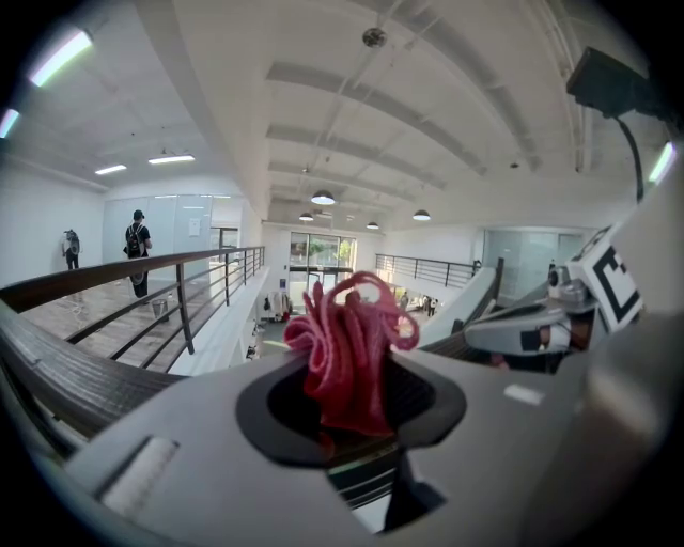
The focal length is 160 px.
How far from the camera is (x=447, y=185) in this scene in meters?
4.627

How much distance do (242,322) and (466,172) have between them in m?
6.600

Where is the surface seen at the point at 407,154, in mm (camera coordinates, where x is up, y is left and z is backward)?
(2900, -1657, -3516)

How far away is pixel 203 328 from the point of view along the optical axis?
1324 millimetres

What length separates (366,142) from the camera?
127.87 inches

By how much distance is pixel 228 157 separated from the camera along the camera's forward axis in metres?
1.423

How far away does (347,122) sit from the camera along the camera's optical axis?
260.5cm

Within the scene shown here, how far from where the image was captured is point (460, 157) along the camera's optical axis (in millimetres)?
2846

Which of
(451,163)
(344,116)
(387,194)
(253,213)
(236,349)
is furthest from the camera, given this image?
(387,194)

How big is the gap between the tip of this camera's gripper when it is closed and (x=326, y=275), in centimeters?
795.8

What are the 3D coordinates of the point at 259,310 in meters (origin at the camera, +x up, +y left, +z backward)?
(-2.031, 3.857, -6.695)

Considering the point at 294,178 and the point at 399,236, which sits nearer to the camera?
the point at 294,178

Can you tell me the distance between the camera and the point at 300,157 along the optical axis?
3815 millimetres

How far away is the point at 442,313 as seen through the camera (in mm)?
2638

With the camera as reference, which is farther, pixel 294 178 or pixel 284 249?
pixel 284 249

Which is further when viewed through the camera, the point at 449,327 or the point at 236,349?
the point at 449,327

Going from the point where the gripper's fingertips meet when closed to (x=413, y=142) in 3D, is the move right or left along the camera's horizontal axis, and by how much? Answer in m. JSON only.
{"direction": "right", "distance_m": 1.591}

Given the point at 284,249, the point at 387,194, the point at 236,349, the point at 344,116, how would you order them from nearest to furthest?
the point at 236,349 < the point at 344,116 < the point at 387,194 < the point at 284,249

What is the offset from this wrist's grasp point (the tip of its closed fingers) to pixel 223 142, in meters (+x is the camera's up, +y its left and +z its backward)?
(1.295, 1.211, -1.035)

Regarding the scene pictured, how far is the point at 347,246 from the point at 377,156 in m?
5.079

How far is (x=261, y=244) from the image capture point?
21.437 ft

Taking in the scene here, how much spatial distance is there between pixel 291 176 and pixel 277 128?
2119 millimetres

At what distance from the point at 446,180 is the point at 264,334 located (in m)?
8.690

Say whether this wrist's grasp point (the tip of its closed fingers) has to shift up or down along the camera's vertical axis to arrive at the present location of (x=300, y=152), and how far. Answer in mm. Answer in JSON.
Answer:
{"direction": "up", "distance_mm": 3006}

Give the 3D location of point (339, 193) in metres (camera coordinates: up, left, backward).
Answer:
(2.897, 0.179, -6.125)

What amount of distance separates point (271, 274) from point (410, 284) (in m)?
6.088

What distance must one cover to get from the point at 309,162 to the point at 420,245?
502.9 cm
